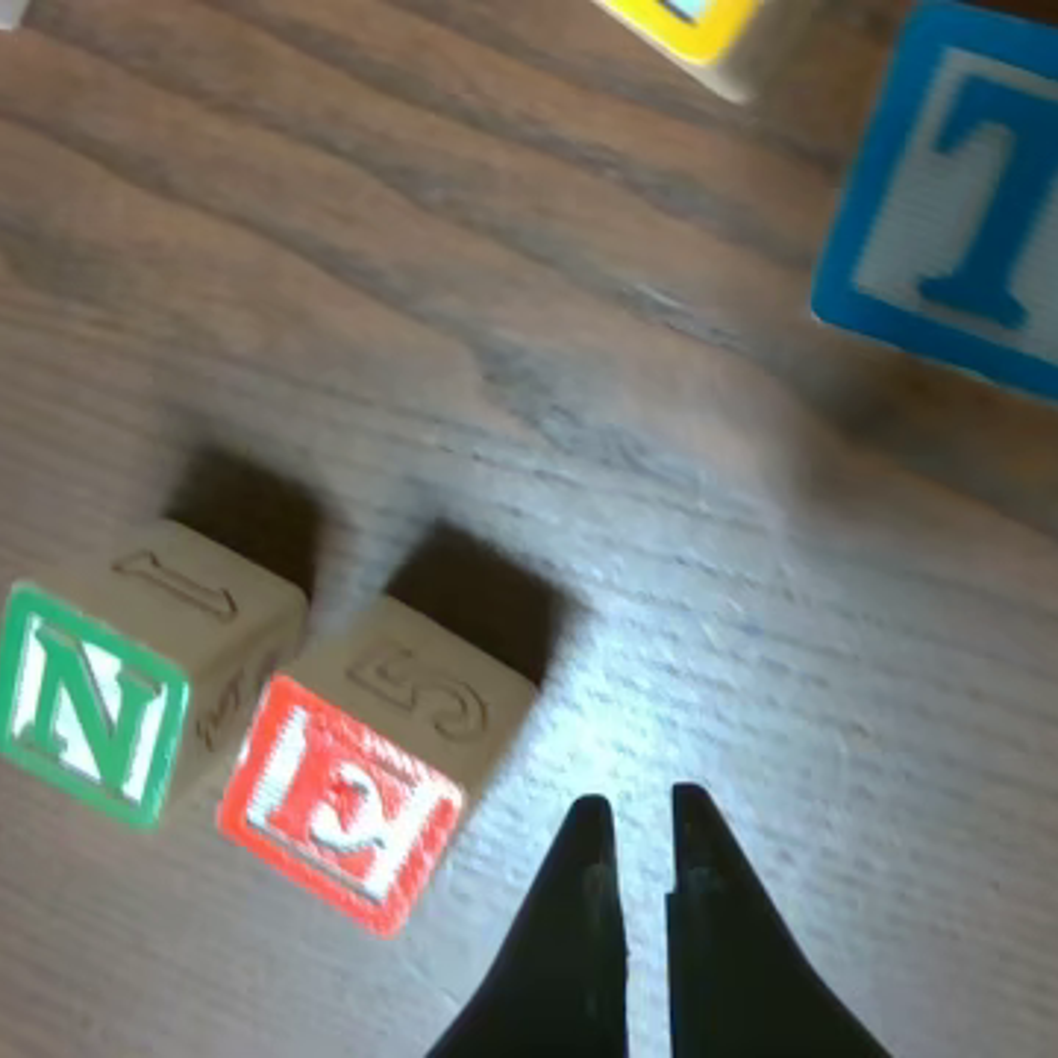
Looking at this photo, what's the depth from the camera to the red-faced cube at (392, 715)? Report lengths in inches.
5.0 in

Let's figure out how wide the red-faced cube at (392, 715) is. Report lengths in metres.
0.030 m

